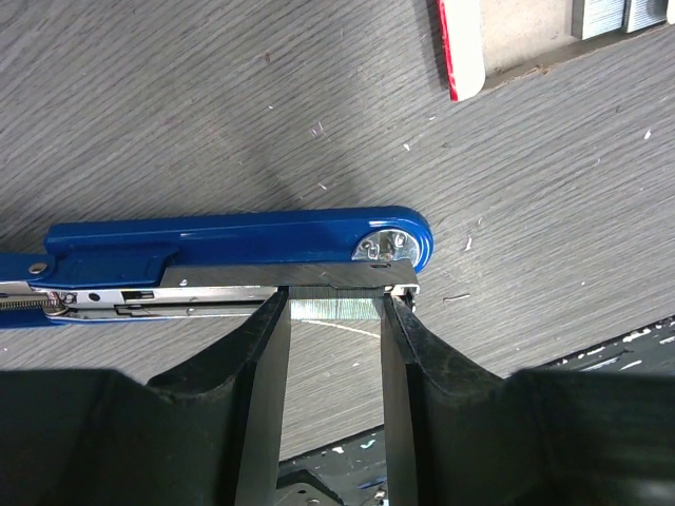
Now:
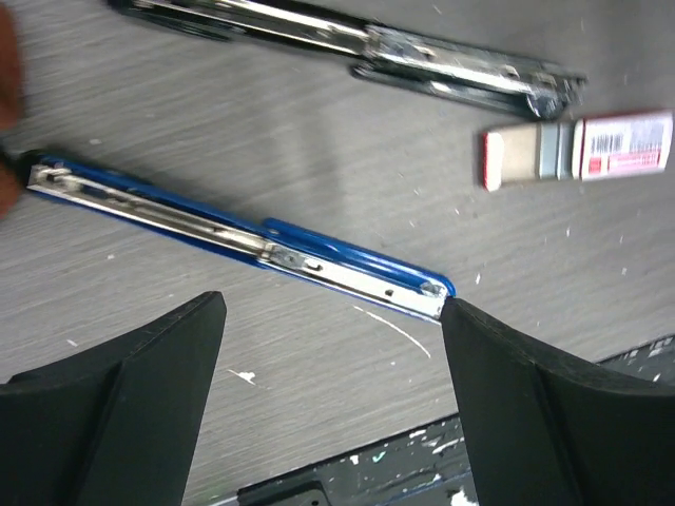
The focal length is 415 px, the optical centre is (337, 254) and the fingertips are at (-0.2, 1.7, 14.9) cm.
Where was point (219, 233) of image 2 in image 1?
out of view
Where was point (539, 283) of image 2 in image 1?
[584, 230]
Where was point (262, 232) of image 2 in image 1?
[19, 275]
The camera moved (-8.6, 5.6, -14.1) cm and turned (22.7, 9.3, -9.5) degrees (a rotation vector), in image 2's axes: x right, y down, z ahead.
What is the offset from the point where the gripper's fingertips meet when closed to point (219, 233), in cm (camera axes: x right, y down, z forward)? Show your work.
Same point in image 1: out of view, so can't triangulate
Depth ≈ 25.1 cm
Right of the camera = (x - centre x) × depth / focal length = (219 - 337) × 25.1 / 415 = -7.1 cm
Down from the camera = (y - centre y) × depth / focal length = (233 - 254) × 25.1 / 415 = -1.3 cm
Offset = (right, down, depth) - fingertips = (-7.1, -1.3, 25.1) - (-0.2, 1.7, 14.9) = (-6.9, -3.0, 10.2) cm
Is that point where the fingertips would close? no
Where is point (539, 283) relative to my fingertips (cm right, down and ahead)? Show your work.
Same point in image 1: (584, 230)
Lens distortion: small
With the camera's turn undone = (584, 230) rotated by (-22.7, -9.3, 9.5) degrees = (501, 432)
Parallax in y = 432 - 283 = 149 px
Pixels from centre = 432 - 254 = 178 px
Depth = (focal length × move down - pixels from centre × move ahead) / parallax = (415 × 5.6 - 178 × (-14.1)) / 149 = (2324 - (-2509.8)) / 149 = 4833.8 / 149 = 32.4 cm
Right of the camera = (x - centre x) × depth / focal length = (539 - 337) × 32.4 / 415 = 15.8 cm
Down from the camera = (y - centre y) × depth / focal length = (283 - 254) × 32.4 / 415 = 2.3 cm
Offset = (right, down, depth) - fingertips = (15.8, 2.3, 32.4) - (-0.2, 1.7, 14.9) = (16.0, 0.6, 17.5) cm
Is that point where the fingertips would close? no
